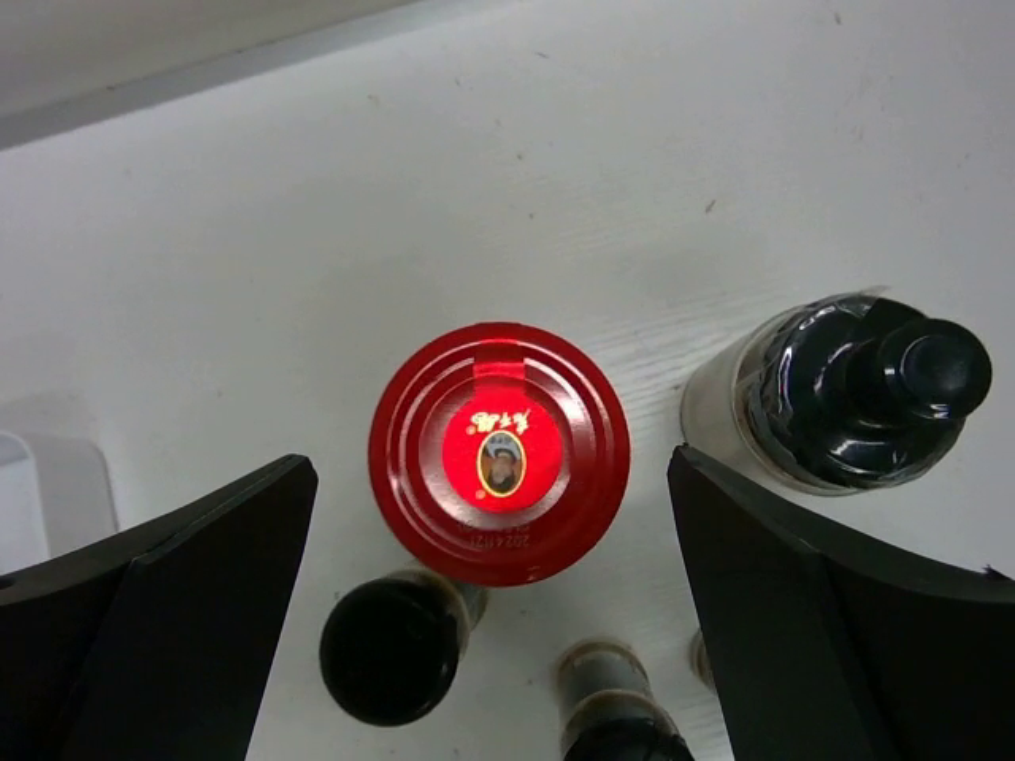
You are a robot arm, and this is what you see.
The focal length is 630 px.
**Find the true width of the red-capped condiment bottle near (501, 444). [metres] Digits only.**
0.064

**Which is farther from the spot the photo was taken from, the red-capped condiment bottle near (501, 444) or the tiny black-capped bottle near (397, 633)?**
tiny black-capped bottle

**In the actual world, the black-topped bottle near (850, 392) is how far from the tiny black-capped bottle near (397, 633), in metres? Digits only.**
0.143

